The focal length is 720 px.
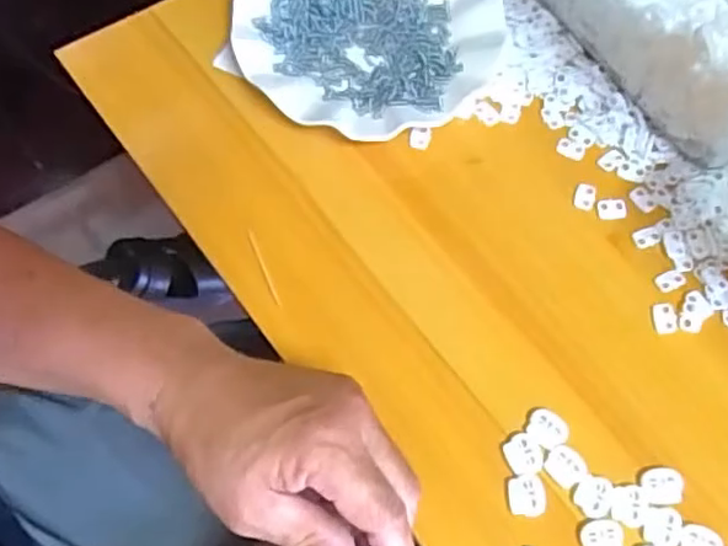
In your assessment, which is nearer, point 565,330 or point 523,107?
point 565,330

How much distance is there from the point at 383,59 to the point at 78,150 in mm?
667

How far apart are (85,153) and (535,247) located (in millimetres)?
789

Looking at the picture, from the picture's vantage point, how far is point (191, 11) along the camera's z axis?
21.65 inches

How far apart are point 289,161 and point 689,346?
281 millimetres

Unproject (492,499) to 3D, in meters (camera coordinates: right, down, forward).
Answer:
(0.070, 0.124, 0.384)

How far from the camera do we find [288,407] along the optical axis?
31.3 centimetres

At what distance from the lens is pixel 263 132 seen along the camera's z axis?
1.639ft

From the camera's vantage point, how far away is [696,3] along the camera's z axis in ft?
1.452

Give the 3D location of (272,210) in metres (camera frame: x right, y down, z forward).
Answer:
(-0.057, -0.039, 0.472)

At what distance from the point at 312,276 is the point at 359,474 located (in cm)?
17.1

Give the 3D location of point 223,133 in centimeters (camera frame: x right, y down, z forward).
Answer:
(-9.2, -9.2, 50.0)

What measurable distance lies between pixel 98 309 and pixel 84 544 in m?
0.194

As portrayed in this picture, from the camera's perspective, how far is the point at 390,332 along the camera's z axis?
1.415 feet

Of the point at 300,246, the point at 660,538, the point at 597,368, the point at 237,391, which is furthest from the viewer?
the point at 300,246

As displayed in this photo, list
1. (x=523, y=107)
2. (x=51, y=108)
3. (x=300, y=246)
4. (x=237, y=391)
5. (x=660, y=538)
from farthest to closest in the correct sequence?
(x=51, y=108)
(x=523, y=107)
(x=300, y=246)
(x=660, y=538)
(x=237, y=391)

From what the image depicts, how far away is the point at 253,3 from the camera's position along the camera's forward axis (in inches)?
20.65

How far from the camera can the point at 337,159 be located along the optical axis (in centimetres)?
49.2

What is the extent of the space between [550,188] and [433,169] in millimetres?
79

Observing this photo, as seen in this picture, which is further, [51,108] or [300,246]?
[51,108]

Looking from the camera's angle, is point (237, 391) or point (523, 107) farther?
point (523, 107)

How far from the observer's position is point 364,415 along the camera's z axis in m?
0.325

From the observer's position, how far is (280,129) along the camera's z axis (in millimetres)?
500
